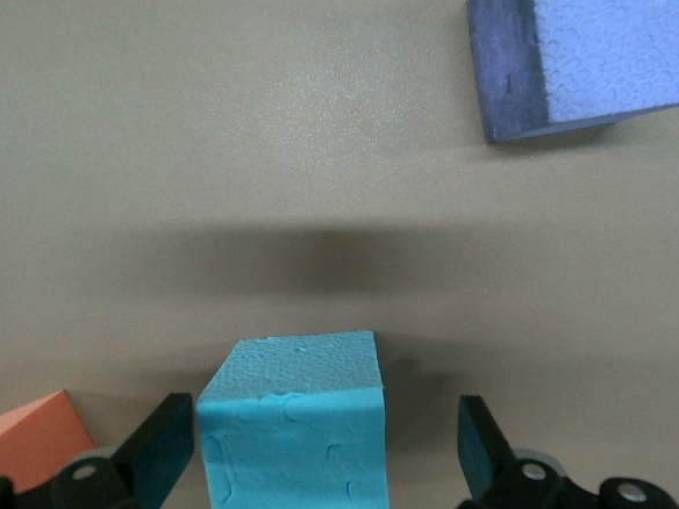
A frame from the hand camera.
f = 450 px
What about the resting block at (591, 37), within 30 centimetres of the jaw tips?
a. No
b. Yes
b.
